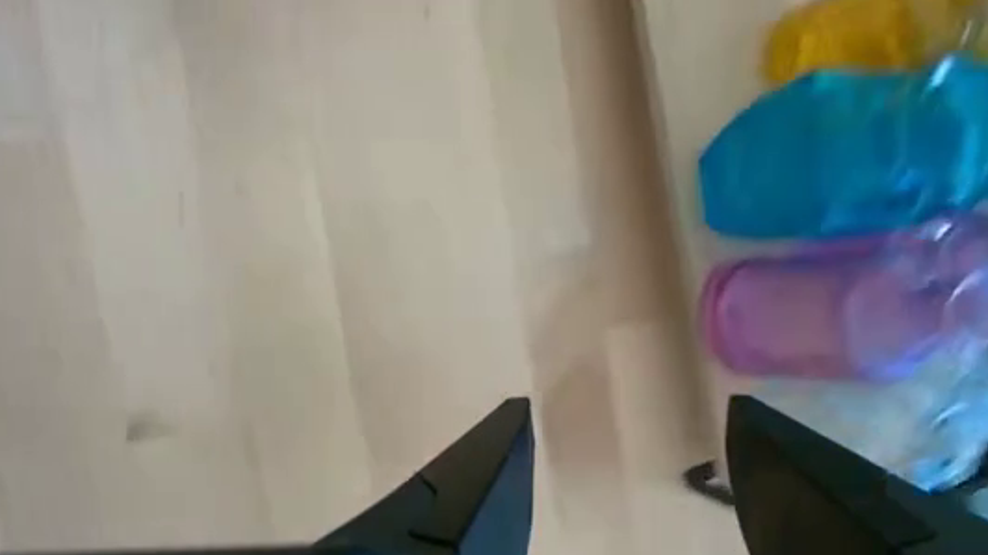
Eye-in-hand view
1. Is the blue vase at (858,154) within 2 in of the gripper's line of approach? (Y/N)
N.
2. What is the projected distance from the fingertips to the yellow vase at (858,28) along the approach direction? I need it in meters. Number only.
0.266
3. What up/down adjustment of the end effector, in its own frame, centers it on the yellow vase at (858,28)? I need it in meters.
0.093 up
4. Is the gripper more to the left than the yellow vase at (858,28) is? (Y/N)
Y.
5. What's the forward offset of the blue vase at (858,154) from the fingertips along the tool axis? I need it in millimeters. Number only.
155
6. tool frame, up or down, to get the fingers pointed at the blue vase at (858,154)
up
